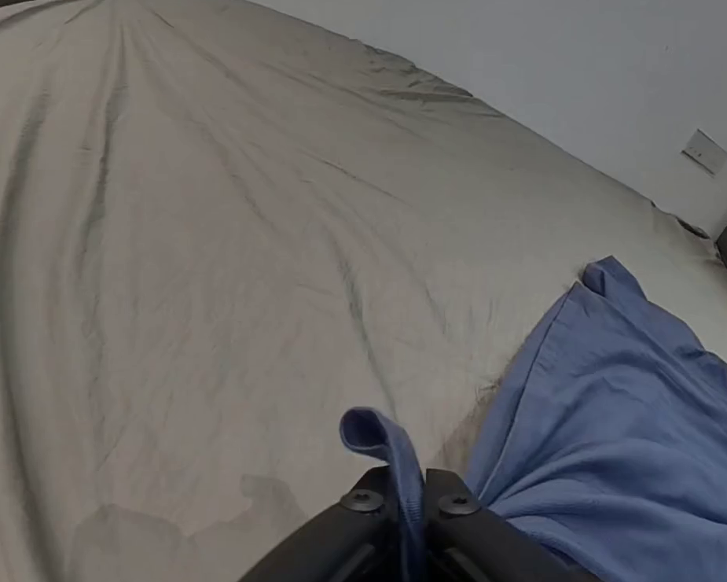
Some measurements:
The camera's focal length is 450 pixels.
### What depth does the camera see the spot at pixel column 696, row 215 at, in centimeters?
roughly 125.6cm

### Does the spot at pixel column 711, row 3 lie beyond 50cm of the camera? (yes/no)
yes

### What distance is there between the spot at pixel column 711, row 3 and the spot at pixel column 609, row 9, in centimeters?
roughly 35.1cm

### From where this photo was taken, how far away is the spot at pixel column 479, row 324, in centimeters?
roughly 37.3cm

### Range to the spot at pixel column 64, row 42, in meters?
roughly 0.489m

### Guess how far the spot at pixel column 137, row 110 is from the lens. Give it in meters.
roughly 0.421m

